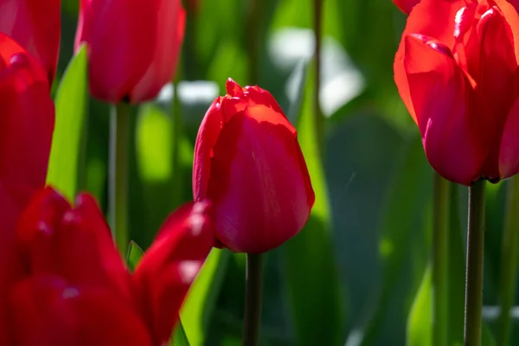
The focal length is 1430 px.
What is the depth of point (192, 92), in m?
0.86
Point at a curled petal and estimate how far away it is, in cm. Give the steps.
Location: (444, 112)
Opposite edges: (418, 37), (468, 184)
Size in pixels = √((468 - 418)² + (184 - 37)²) = 155 px
Physical size ≈ 5.4 cm
Depth = focal length × physical size / size in pixels = 1430 × 5.4 / 155 = 49.8 cm
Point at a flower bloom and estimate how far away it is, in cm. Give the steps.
Location: (252, 170)
Opposite edges: (229, 79), (265, 250)
Size in pixels = √((265 - 229)² + (250 - 79)²) = 175 px
Physical size ≈ 6.0 cm
Depth = focal length × physical size / size in pixels = 1430 × 6.0 / 175 = 49.0 cm
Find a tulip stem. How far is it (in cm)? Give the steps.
Location: (118, 175)
Opposite edges: (118, 104), (120, 251)
Size in pixels = √((120 - 118)² + (251 - 104)²) = 147 px
Physical size ≈ 6.5 cm
Depth = focal length × physical size / size in pixels = 1430 × 6.5 / 147 = 63.2 cm
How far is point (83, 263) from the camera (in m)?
0.39
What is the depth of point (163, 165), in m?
0.84
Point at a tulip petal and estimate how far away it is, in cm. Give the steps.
Location: (490, 81)
Opposite edges: (492, 180), (494, 7)
Size in pixels = √((494 - 492)² + (180 - 7)²) = 173 px
Physical size ≈ 6.0 cm
Depth = focal length × physical size / size in pixels = 1430 × 6.0 / 173 = 49.6 cm
